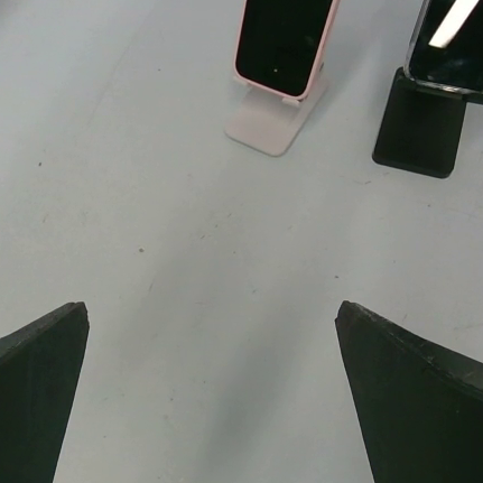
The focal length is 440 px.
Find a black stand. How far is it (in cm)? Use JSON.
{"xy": [419, 135], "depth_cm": 39.9}
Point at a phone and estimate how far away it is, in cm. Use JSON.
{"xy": [470, 37], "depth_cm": 32.0}
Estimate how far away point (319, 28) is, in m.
0.334
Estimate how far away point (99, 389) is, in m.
0.353
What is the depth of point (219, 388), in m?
0.343
